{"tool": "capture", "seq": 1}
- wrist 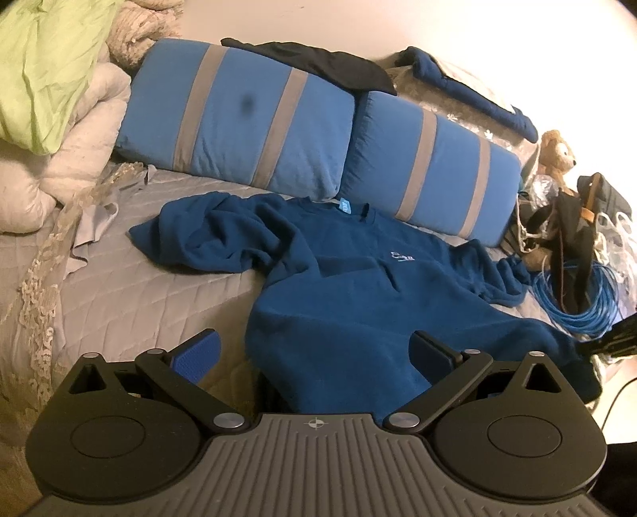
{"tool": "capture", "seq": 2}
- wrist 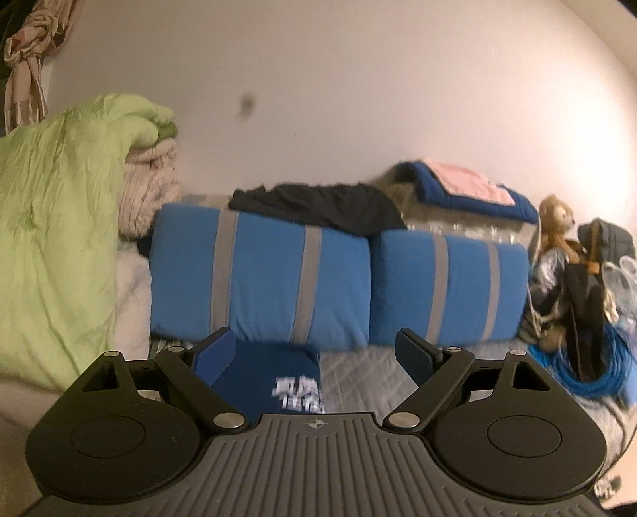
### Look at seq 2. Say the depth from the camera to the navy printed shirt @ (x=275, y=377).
53.0 centimeters.

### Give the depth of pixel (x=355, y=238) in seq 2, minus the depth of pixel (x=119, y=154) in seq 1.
21.5 centimeters.

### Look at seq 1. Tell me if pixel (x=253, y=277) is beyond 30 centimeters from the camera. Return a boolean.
True

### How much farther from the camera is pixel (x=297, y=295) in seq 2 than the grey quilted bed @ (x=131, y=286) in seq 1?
34.9 centimeters.

